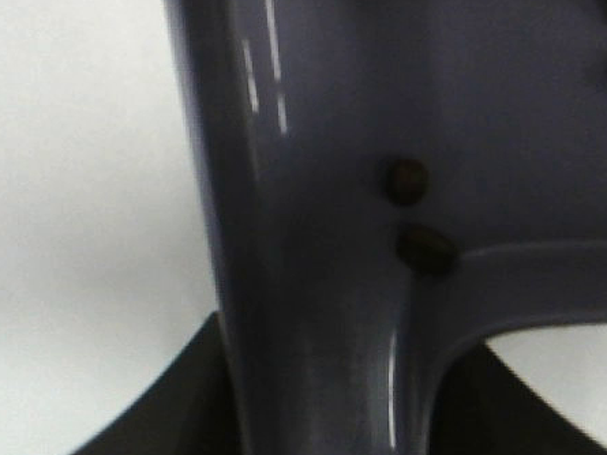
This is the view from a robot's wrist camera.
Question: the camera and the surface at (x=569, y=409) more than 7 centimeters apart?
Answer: Yes

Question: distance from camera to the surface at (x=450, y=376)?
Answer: 0.099 meters

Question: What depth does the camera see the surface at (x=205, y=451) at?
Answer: 0.090 meters

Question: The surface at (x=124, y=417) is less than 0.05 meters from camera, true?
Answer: No

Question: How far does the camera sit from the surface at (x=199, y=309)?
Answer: 0.141 meters

